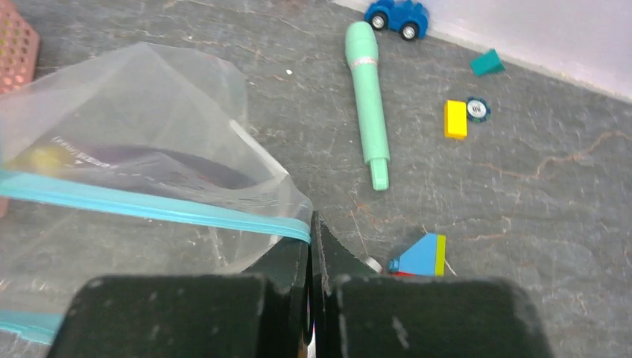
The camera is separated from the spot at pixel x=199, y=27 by 47.7 cm.
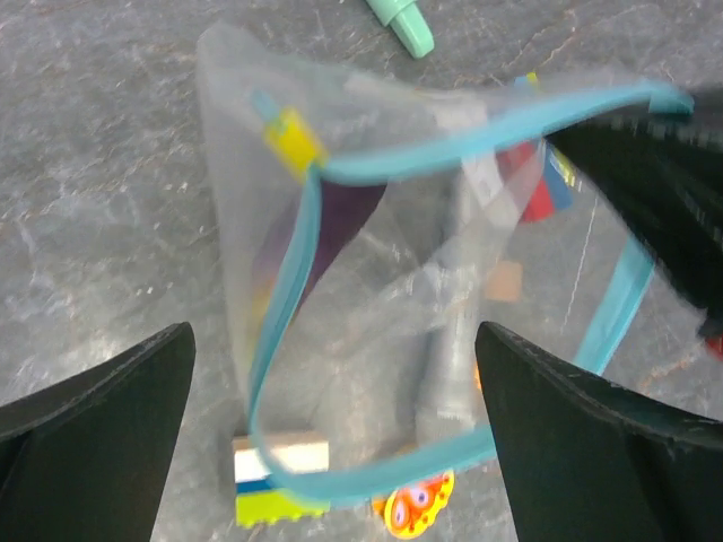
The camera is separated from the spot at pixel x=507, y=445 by 12.3 cm.
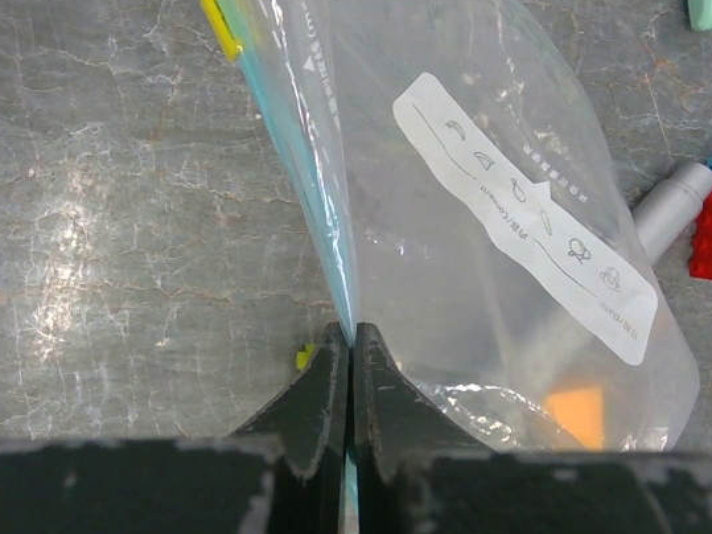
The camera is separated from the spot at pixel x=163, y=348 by 30.6 cm.
